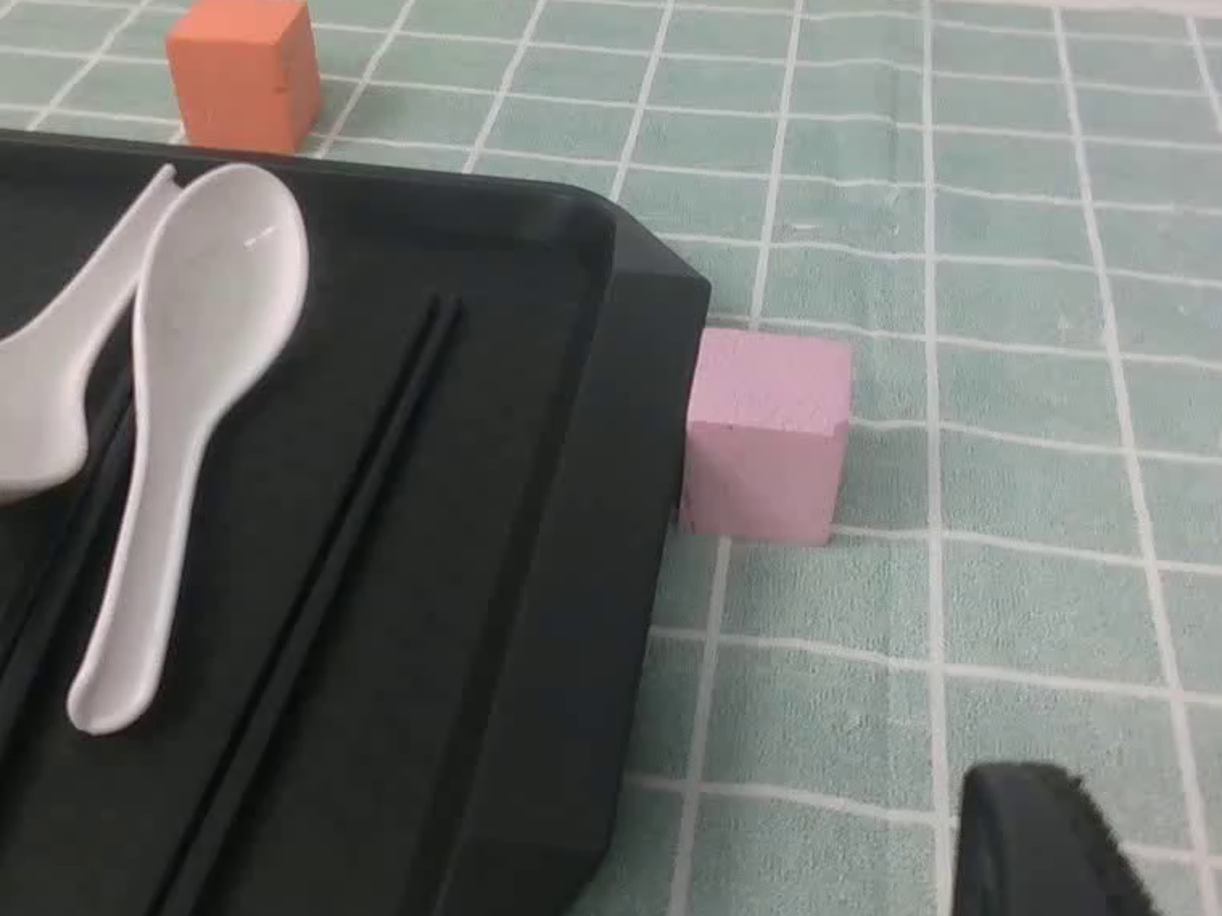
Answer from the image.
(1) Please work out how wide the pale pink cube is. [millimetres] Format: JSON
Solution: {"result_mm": 34}
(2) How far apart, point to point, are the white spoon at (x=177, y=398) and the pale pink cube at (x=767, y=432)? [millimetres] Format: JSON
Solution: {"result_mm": 133}
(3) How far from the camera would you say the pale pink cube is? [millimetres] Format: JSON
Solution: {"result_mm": 307}
